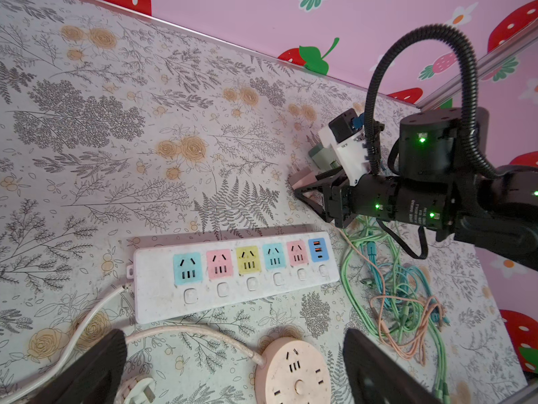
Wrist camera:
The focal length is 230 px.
Q: Camera view: the white power strip at (188,278) left or right of the gripper?
A: Left.
Q: Robot, how far forward along the gripper's axis is the white power strip at (188,278) from your fingertips? Roughly is fine.
A: About 15 cm.
